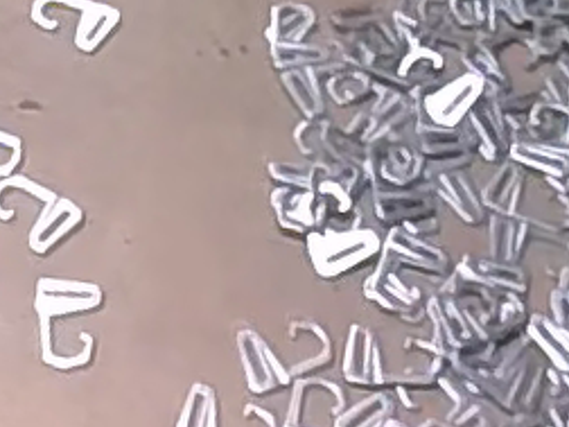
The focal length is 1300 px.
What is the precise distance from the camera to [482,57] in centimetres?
68.9

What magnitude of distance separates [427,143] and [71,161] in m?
0.176

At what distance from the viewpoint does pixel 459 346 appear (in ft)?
1.955

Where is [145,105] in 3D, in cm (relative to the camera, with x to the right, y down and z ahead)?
(-6.9, -5.4, 64.8)

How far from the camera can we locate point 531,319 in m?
0.608

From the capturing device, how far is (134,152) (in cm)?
63.2

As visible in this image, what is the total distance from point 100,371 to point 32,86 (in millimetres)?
161

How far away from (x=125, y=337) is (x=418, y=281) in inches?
5.45

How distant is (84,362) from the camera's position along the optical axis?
22.40 inches

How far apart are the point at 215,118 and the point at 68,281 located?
11.8cm

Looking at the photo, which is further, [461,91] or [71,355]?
[461,91]

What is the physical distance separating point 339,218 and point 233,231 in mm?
51

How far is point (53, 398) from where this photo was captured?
21.93 inches

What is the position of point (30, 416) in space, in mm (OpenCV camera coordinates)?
(-109, 87, 551)

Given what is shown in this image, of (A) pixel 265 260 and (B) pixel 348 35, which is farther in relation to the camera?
(B) pixel 348 35

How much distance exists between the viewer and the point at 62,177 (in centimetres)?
61.9

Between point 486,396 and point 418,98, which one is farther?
point 418,98

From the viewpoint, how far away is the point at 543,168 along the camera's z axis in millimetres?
656

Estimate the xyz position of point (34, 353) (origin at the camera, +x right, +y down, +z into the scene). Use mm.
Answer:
(-110, 62, 568)

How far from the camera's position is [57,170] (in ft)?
2.038

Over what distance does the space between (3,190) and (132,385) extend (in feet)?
0.386
